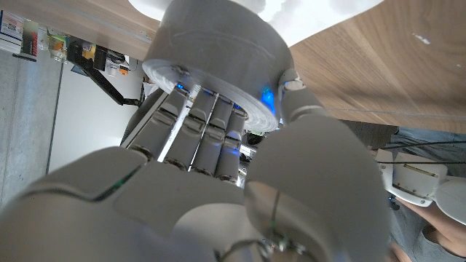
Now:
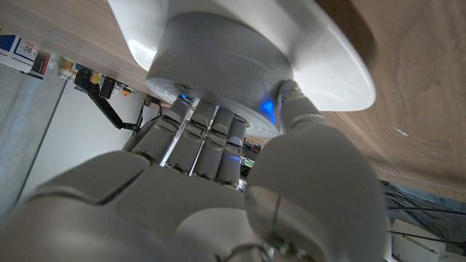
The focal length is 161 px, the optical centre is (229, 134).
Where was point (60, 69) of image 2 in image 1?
[51, 50]
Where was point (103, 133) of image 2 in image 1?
[109, 115]
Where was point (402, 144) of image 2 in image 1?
[421, 60]
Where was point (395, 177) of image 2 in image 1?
[408, 117]
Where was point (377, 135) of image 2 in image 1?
[392, 54]
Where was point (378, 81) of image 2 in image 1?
out of view
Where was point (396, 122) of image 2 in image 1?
[417, 23]
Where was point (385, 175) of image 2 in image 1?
[397, 117]
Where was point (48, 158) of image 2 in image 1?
[63, 144]
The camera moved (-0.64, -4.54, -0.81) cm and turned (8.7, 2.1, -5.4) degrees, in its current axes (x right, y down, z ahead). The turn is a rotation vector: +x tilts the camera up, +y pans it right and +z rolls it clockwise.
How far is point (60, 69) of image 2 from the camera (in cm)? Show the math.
In image 1: (51, 50)
Lens distortion: small, but non-square pixels can throw off triangulation
Depth by eye ≈ 105.2 cm
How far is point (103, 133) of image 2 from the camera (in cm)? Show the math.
In image 1: (109, 115)
Lens distortion: small
With the camera's turn undone = (109, 115) rotated by (-8.7, -2.1, 5.4) degrees = (102, 128)
Parallax in y = 128 - 133 = -5 px, too small to triangulate
Depth by eye ≈ 202.8 cm
